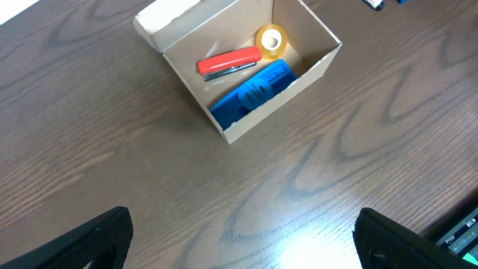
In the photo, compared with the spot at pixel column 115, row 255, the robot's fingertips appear higher.
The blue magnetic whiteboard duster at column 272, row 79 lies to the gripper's right.
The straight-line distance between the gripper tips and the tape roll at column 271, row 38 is 36.5cm.
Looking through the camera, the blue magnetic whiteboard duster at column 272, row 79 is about 37.6cm away.
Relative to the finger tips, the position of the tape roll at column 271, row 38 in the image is higher.
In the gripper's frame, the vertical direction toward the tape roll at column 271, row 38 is up.
